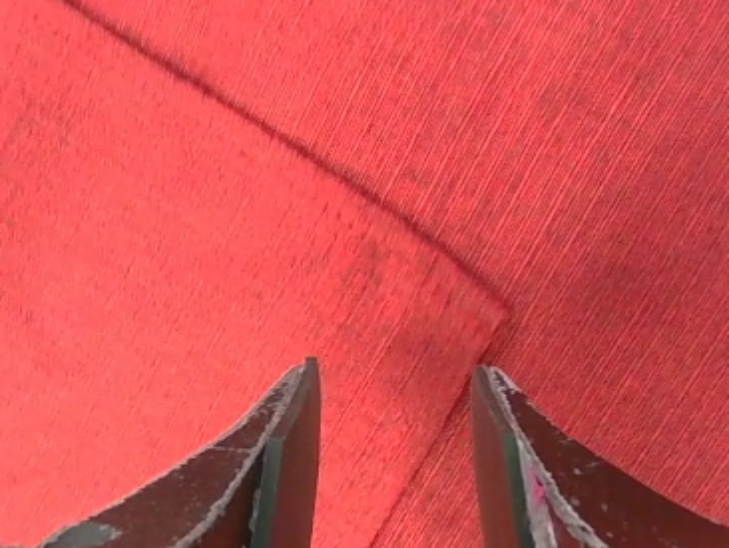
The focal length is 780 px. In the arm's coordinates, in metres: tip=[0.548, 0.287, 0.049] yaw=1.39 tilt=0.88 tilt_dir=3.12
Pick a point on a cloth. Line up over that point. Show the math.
Cloth: at (668, 86)
Going straight down, the gripper lands at: (420, 370)
Offset right in the picture ≈ 0.054 m
Offset up in the picture ≈ 0.061 m
Picture right, in the arm's axes = (cos(yaw), sin(yaw)) = (cos(1.39), sin(1.39)) = (0.180, 0.984)
Picture up, in the arm's axes = (-sin(yaw), cos(yaw)) = (-0.984, 0.180)
Move = offset right · picture right + offset up · picture up = 0.054 · (0.180, 0.984) + 0.061 · (-0.984, 0.180) = (-0.050, 0.064) m
New position = tip + move = (0.548, 0.287) + (-0.050, 0.064) = (0.498, 0.351) m
Length of the move = √((-0.050)² + 0.064²) = 0.081 m
Lined up to begin with (within 0.02 m)? 0.081 ≥ 0.02, so no
